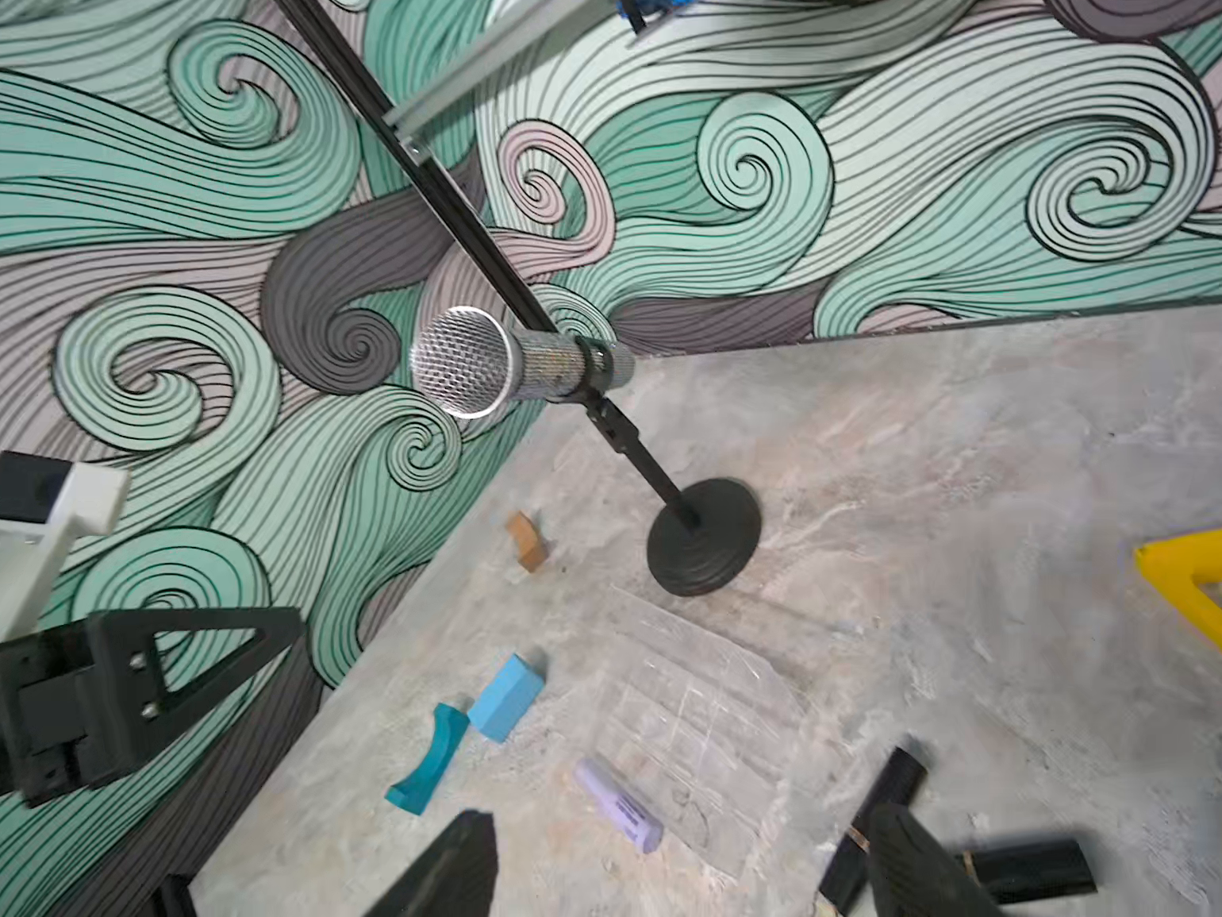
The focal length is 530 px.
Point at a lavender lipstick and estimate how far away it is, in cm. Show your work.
Pixel: (618, 807)
Opposite edges: (577, 764), (658, 845)
Apparent size = sqrt((658 - 577)**2 + (845 - 764)**2) = 115 px
Physical size ~ 7.7 cm
Distance = focal length * physical size / apparent size = 530 * 7.7 / 115 = 35.5 cm
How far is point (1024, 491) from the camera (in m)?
0.340
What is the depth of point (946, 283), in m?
0.479
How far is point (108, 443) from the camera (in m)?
0.493
